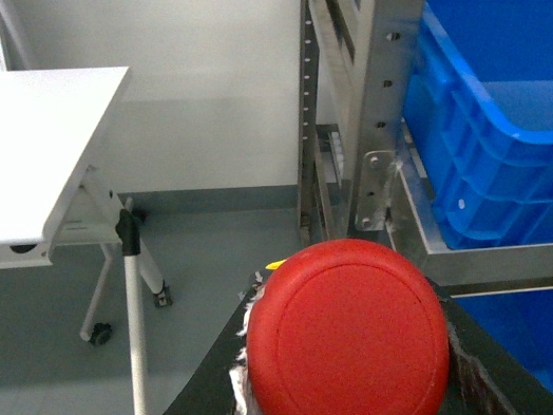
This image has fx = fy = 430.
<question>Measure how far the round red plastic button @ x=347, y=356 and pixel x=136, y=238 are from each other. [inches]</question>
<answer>37.4 inches</answer>
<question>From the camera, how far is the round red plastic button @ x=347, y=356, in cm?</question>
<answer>6.8 centimeters</answer>
